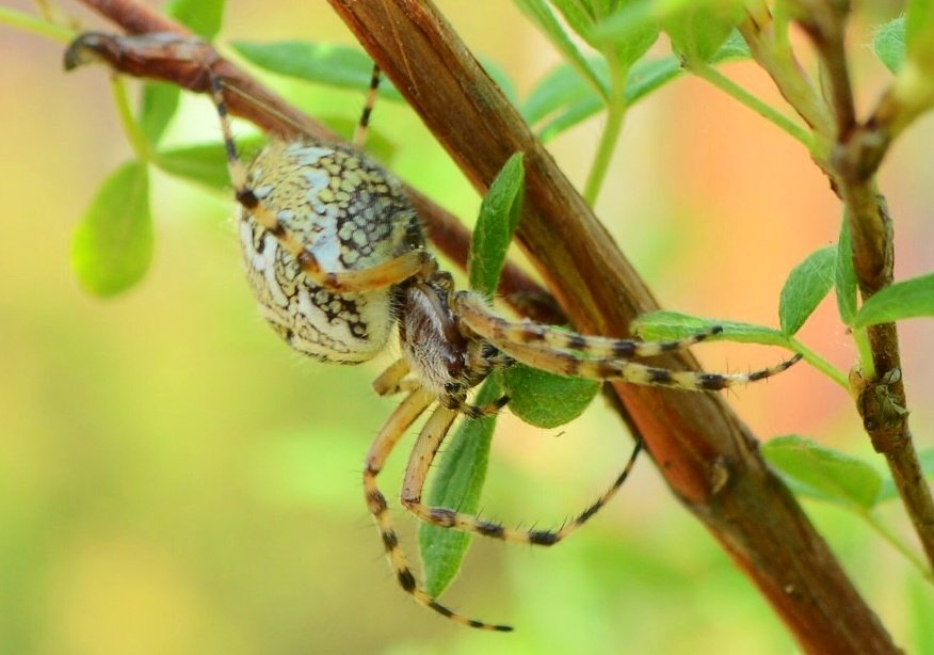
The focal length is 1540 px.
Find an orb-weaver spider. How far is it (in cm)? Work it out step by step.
Location: (390, 282)
Edge pixels: (215, 102), (608, 499)
Apparent span = √((608 - 215)² + (499 - 102)²) = 559 px
Physical span ≈ 2.9 cm
Distance from the camera = focal length × physical span / apparent span = 1540 × 2.9 / 559 = 8.0 cm
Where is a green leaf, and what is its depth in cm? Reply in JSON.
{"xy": [456, 492], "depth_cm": 6.5}
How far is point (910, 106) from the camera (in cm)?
4.4
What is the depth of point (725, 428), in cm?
6.6
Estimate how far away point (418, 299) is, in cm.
8.4
